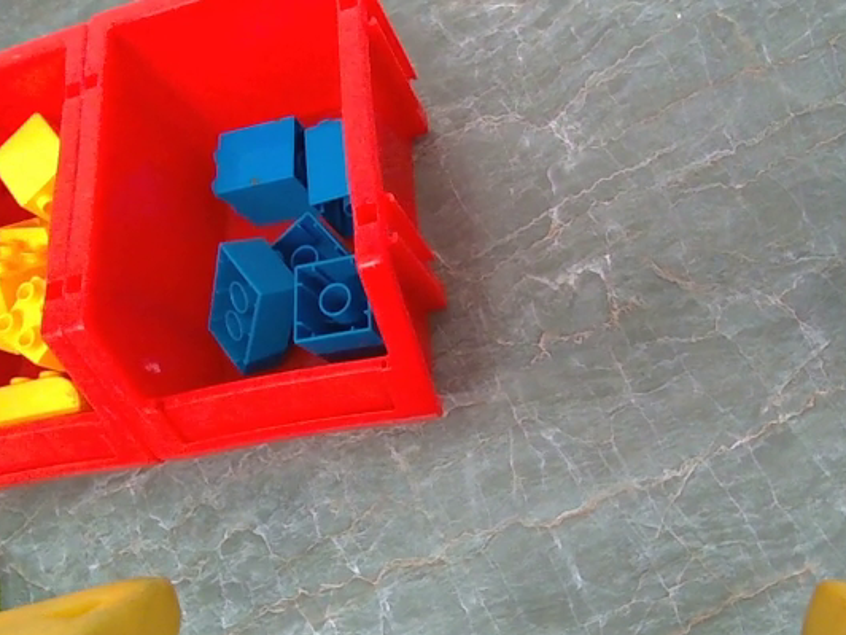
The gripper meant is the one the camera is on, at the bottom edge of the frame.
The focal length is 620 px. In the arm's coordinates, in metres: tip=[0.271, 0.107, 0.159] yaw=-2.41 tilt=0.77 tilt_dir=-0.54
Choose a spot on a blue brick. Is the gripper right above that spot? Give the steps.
Blue brick: at (334, 325)
Where the gripper would land: (601, 576)
Gap right in the picture ≈ -0.097 m
Gap up in the picture ≈ 0.095 m
Picture right, in the arm's axes = (cos(yaw), sin(yaw)) = (cos(-2.41), sin(-2.41)) = (-0.744, -0.668)
Picture up, in the arm's axes = (-sin(yaw), cos(yaw)) = (0.668, -0.744)
Move = gap right × picture right + gap up × picture up = -0.097 × (-0.744, -0.668) + 0.095 × (0.668, -0.744) = (0.136, -0.006) m
Goal = tip + move = (0.271, 0.107) + (0.136, -0.006) = (0.407, 0.101) m
Distance to move = √(0.136² + (-0.006)²) = 0.136 m
Lined up (within 0.02 m)? 0.136 ≥ 0.02, so no
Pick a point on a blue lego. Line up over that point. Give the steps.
Blue lego: at (260, 158)
Where the gripper would land: (601, 576)
Gap right in the picture ≈ -0.136 m
Gap up in the picture ≈ 0.175 m
Picture right, in the arm's axes = (cos(yaw), sin(yaw)) = (cos(-2.41), sin(-2.41)) = (-0.744, -0.668)
Picture up, in the arm's axes = (-sin(yaw), cos(yaw)) = (0.668, -0.744)
Move = gap right × picture right + gap up × picture up = -0.136 × (-0.744, -0.668) + 0.175 × (0.668, -0.744) = (0.218, -0.039) m
Goal = tip + move = (0.271, 0.107) + (0.218, -0.039) = (0.489, 0.068) m
Distance to move = √(0.218² + (-0.039)²) = 0.221 m
Lined up to begin with (within 0.02 m)? 0.221 ≥ 0.02, so no
